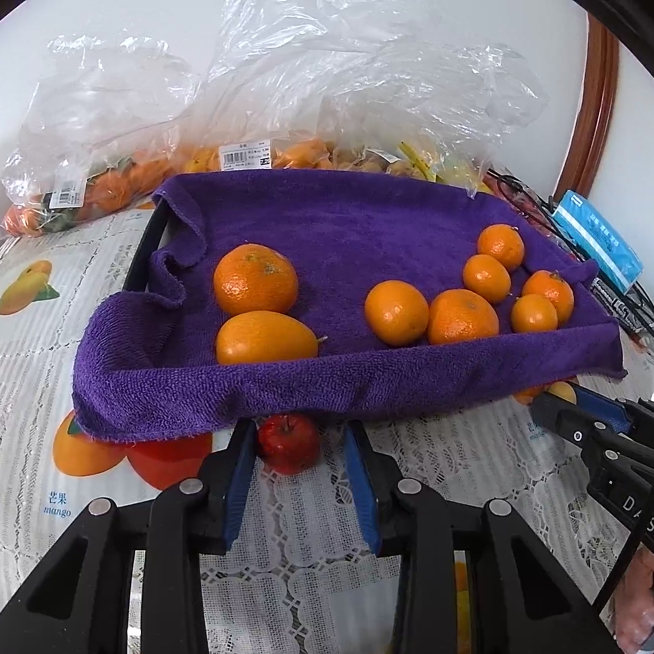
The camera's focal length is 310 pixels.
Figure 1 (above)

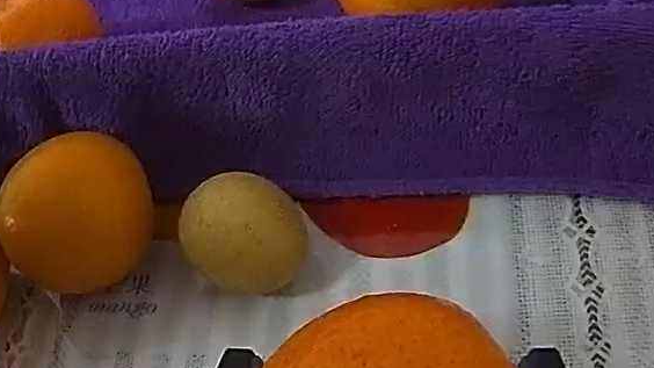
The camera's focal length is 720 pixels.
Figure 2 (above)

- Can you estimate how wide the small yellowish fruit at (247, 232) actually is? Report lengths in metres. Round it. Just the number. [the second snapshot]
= 0.03
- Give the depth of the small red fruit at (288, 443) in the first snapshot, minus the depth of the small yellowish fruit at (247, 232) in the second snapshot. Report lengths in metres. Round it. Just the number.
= -0.03
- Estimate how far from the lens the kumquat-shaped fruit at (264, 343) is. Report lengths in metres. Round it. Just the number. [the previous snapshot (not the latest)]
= 0.12
